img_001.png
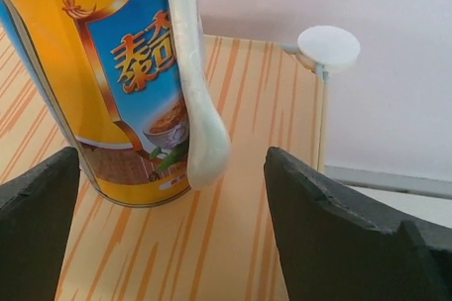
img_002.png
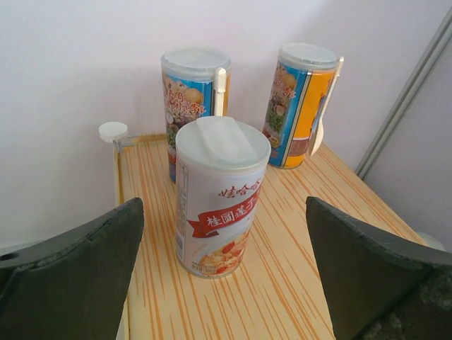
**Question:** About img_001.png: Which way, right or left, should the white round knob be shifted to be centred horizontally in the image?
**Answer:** left

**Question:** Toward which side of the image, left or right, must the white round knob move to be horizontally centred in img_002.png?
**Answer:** right

